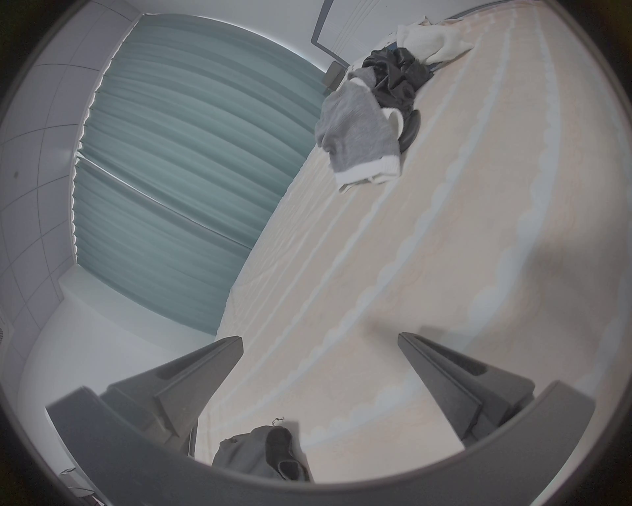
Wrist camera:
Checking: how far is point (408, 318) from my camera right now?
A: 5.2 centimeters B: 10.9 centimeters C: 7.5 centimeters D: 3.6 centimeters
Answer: B
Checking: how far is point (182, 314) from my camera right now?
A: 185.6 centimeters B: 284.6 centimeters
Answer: A
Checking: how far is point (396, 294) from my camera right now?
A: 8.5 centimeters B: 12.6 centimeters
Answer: B
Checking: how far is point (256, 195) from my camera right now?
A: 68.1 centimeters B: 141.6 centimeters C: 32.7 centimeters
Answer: B
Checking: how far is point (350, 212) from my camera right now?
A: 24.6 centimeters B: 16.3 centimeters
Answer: A
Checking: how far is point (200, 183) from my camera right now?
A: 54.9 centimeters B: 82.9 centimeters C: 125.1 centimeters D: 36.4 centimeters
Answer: C
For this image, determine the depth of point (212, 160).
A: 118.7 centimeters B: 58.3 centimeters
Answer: A
